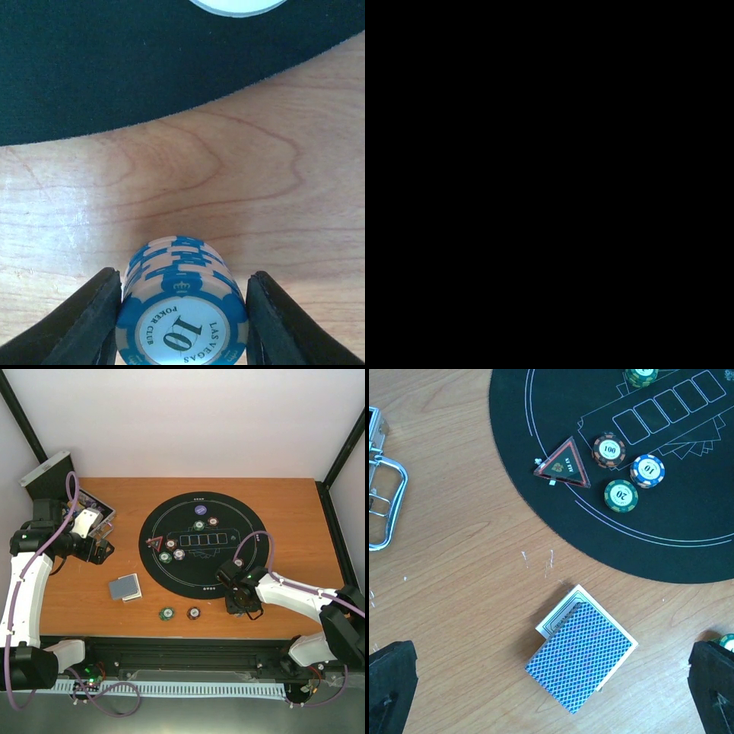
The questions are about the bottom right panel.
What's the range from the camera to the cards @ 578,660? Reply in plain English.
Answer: Depth: 28.2cm.
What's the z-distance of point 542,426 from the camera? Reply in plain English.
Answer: Somewhere near 37.4cm.
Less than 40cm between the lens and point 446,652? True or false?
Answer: True
